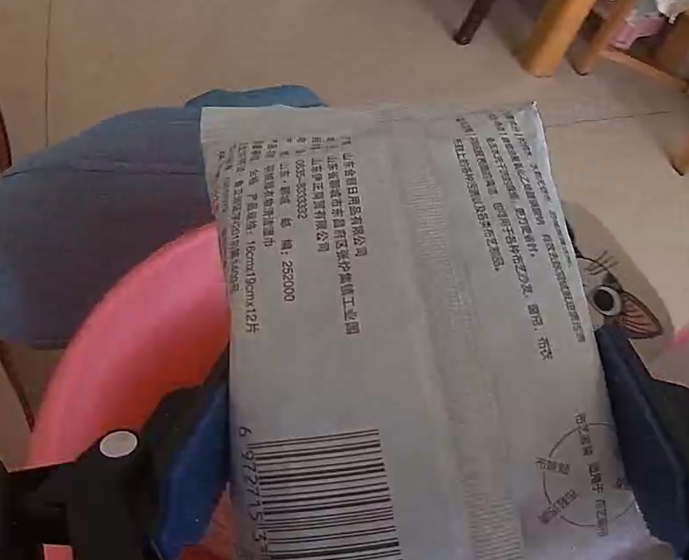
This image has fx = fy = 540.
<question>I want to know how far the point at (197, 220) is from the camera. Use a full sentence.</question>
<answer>The camera is separated from the point at (197, 220) by 28.1 cm.</answer>
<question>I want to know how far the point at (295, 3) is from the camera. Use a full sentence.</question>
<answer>The camera is separated from the point at (295, 3) by 120.3 cm.</answer>
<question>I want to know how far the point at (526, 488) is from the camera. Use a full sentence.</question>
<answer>The camera is separated from the point at (526, 488) by 9.5 cm.</answer>
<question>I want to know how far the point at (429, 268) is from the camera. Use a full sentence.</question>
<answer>The camera is separated from the point at (429, 268) by 11.2 cm.</answer>
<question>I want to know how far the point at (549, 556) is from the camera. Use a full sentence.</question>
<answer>The camera is separated from the point at (549, 556) by 9.1 cm.</answer>
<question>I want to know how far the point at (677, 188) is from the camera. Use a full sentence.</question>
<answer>The camera is separated from the point at (677, 188) by 118.1 cm.</answer>
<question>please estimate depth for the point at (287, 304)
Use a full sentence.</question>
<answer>Judging by eye, the point at (287, 304) is 11.1 cm from the camera.</answer>
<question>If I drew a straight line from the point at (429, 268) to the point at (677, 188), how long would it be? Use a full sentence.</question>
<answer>The actual distance between the point at (429, 268) and the point at (677, 188) is close to 137.8 cm.</answer>
